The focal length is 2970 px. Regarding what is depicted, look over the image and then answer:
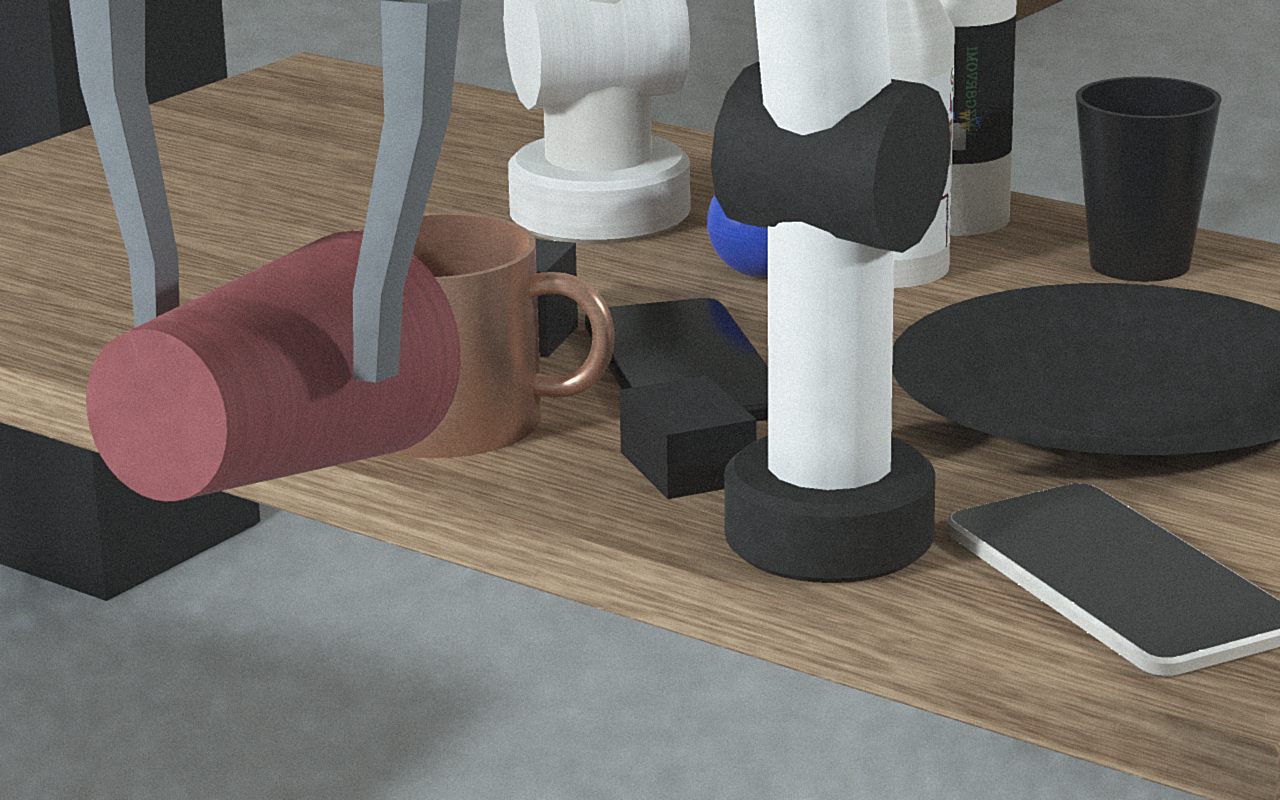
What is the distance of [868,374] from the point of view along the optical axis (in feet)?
3.88

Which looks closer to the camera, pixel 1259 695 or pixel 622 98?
pixel 1259 695

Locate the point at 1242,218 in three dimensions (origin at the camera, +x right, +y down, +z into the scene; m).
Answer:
(0.785, -0.236, 3.866)

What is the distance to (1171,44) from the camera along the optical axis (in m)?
4.64

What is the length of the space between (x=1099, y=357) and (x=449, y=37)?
25.34 inches

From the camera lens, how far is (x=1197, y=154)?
148.7 centimetres

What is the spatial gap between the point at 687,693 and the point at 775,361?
1520 millimetres

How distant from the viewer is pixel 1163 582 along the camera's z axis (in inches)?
46.21

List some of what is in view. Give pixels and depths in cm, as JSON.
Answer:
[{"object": "block", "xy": [683, 434], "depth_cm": 126.7}, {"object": "phone", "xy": [1122, 578], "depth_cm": 117.8}]

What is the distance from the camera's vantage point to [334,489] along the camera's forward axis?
4.323ft

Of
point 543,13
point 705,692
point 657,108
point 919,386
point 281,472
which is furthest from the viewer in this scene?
point 657,108

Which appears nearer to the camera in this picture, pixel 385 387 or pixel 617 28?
pixel 385 387

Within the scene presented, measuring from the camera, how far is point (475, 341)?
4.281 ft

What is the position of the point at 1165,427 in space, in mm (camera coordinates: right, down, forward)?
(235, 12, 1328)

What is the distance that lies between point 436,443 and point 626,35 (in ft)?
1.06

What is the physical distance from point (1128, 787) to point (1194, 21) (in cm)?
247.6

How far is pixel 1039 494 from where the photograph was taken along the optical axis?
4.113 ft

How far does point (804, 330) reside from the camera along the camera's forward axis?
117.4 centimetres
